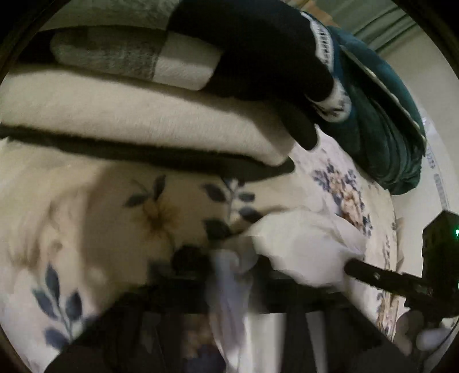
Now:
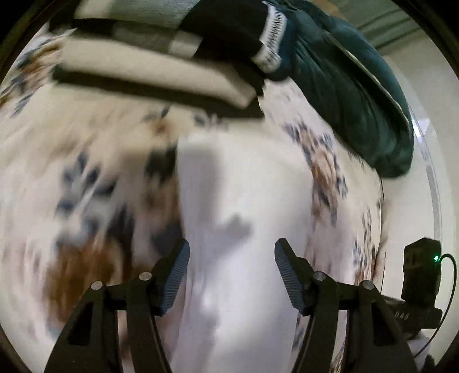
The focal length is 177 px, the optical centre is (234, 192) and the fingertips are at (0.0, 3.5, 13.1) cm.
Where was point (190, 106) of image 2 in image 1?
[199, 171]
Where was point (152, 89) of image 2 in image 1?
[136, 150]
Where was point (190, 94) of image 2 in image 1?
[199, 154]
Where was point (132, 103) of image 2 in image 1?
[106, 173]
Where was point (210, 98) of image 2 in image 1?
[231, 156]
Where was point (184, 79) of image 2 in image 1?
[186, 130]
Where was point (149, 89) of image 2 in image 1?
[131, 149]
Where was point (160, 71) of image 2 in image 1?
[143, 118]
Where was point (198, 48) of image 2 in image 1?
[213, 72]
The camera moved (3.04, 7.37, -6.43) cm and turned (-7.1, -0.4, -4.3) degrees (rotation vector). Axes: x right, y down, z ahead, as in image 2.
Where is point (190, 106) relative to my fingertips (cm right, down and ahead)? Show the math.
Same point in image 1: (199, 171)
Lens distortion: too large to triangulate
Depth ≈ 20.3 cm
Right of the camera ≈ -5.6 cm
Down from the camera ≈ -11.1 cm
From the fingertips = (right, down, depth) - fingertips = (-5.6, -11.1, 20.3) - (0.0, 3.5, 13.1) = (-5.6, -14.6, 7.2) cm
Is that point where the fingertips would close? no
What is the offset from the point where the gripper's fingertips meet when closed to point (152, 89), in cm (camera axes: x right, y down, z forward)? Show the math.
Same point in image 1: (136, 150)
Lens distortion: too large to triangulate
Depth ≈ 16.9 cm
Right of the camera ≈ -9.8 cm
Down from the camera ≈ -12.2 cm
From the fingertips = (right, down, depth) - fingertips = (-9.8, -12.2, 16.9) - (0.0, 3.5, 13.1) = (-9.8, -15.7, 3.8) cm
Is that point where the fingertips would close? no
